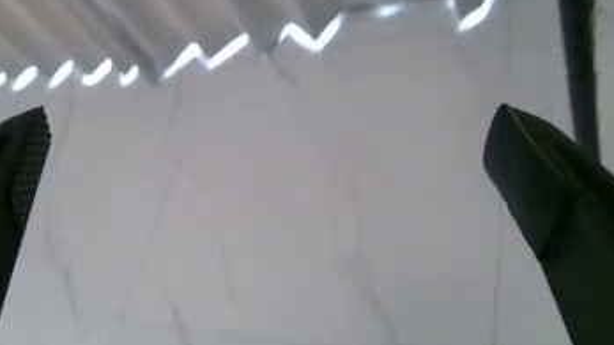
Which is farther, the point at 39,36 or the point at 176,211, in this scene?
the point at 39,36

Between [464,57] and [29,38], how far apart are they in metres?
1.408

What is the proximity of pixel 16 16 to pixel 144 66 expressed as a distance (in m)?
0.489

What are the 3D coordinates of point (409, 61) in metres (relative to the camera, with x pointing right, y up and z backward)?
(0.249, 0.279, -1.462)

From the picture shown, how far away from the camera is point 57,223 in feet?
5.350

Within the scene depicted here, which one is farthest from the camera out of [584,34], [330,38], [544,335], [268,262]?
[330,38]

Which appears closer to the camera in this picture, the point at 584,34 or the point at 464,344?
the point at 584,34

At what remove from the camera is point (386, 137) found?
1357 millimetres

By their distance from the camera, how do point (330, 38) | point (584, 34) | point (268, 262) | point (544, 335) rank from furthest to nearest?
point (330, 38) → point (268, 262) → point (544, 335) → point (584, 34)

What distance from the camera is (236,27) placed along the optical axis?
5.460 ft

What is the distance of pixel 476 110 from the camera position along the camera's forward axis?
4.292ft

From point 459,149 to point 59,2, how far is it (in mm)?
1179

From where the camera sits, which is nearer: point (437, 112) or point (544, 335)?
point (544, 335)

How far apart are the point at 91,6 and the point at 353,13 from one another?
29.46 inches

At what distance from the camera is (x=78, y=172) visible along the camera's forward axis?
171.0 centimetres

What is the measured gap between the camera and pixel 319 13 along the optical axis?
1.577 meters

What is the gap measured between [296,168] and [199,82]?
51.7cm

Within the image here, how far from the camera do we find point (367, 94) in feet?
4.766

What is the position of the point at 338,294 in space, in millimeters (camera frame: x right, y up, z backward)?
(59, -244, -1189)

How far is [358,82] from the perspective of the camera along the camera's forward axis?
4.874ft

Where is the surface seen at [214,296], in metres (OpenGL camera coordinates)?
(-0.212, -0.281, -1.302)

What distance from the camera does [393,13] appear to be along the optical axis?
157.6 cm

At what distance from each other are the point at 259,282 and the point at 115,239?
476 mm
